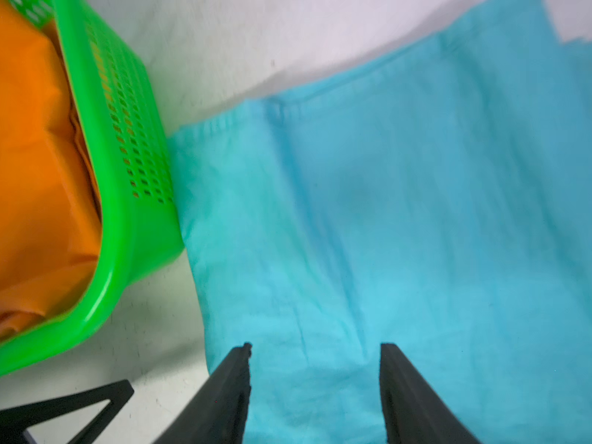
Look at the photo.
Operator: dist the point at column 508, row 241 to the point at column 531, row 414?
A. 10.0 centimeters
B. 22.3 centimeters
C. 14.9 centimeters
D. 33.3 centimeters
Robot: A
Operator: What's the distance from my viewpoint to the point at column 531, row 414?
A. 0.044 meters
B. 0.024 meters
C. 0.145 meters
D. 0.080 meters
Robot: C
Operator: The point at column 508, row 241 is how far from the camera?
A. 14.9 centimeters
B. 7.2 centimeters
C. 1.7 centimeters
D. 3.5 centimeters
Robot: A
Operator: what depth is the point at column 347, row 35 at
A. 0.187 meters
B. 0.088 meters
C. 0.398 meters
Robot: A
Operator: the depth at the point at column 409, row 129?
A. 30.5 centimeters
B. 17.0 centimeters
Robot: B
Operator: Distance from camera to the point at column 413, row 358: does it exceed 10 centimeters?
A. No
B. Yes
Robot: B
